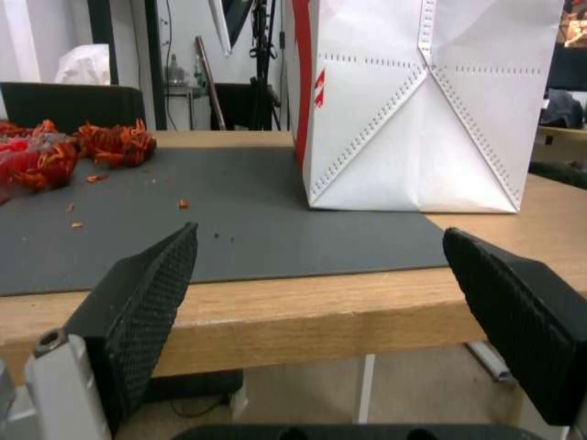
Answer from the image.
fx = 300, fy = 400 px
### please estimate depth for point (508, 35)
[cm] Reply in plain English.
Somewhere near 22.5 cm.

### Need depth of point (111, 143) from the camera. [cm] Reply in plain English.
The camera is 42.4 cm from point (111, 143).

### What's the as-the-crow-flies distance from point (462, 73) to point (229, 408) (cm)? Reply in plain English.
Approximately 109.2 cm.

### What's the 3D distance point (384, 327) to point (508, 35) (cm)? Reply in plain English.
Close to 20.8 cm.

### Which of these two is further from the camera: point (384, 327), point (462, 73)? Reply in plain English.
Point (462, 73) lies farther out.

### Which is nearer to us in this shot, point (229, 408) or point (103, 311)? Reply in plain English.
It looks like point (103, 311) is nearer.

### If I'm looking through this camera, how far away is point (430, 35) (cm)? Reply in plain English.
Estimated at 22.5 cm.

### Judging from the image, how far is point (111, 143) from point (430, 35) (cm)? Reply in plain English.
Best guess: 42.2 cm.

